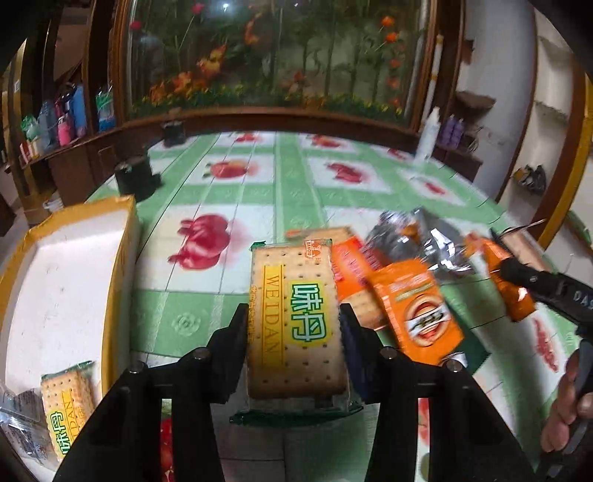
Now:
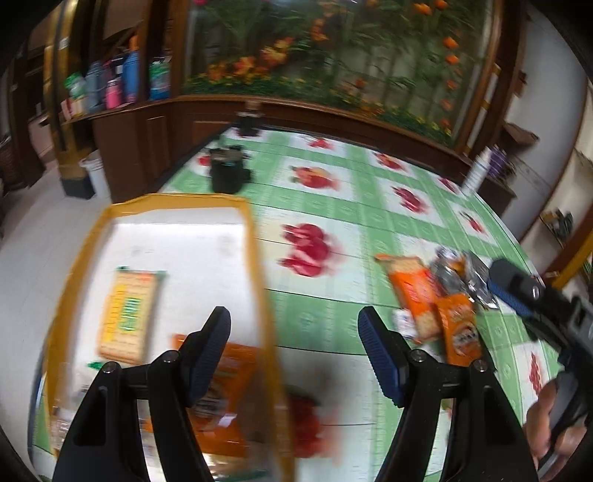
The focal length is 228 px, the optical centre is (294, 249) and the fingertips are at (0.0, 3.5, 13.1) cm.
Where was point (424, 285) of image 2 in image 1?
[353, 257]
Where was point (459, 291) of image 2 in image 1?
[411, 259]
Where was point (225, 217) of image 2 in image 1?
[115, 221]
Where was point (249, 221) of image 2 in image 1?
[133, 220]
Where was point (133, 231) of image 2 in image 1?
[50, 251]
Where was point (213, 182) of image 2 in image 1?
[120, 192]
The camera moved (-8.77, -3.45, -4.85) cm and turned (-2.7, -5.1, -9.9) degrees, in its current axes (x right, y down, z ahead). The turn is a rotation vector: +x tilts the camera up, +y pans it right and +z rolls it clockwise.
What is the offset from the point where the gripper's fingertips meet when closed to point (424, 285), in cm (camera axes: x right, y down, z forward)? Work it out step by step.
In image 1: (353, 257)
Lens distortion: too large to triangulate
Estimated depth ≈ 23.7 cm
Right of the camera ≈ 15.5 cm
Down from the camera ≈ 4.3 cm
From the fingertips = (right, down, depth) − fingertips = (15.5, 4.3, 23.7) − (0.0, 3.5, 13.1) = (15.5, 0.8, 10.6) cm
Between the fingers? no
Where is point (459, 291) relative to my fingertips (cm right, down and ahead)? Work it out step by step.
In image 1: (411, 259)
Lens distortion: too large to triangulate
Estimated depth ≈ 23.5 cm
Right of the camera ≈ 21.3 cm
Down from the camera ≈ 5.5 cm
From the fingertips = (right, down, depth) − fingertips = (21.3, 5.5, 23.5) − (0.0, 3.5, 13.1) = (21.3, 2.0, 10.4) cm
Between the fingers? no
